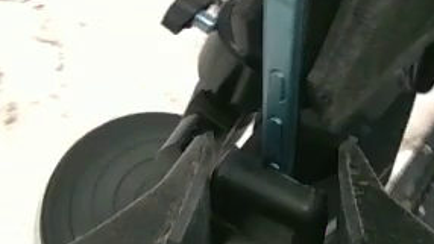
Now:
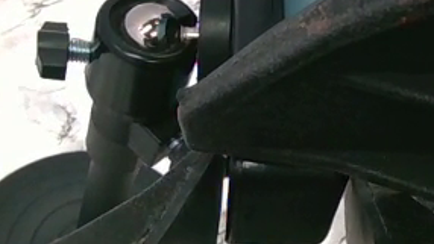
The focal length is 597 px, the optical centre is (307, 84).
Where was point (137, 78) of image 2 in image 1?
moved
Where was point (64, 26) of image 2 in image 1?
moved
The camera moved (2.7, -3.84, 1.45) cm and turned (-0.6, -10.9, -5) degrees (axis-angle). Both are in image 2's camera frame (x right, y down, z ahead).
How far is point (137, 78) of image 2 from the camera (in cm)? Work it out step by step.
In image 1: it moved, so can't triangulate
Depth ≈ 14.5 cm
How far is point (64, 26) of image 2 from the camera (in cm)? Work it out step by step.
In image 1: it moved, so can't triangulate
Depth ≈ 14.7 cm
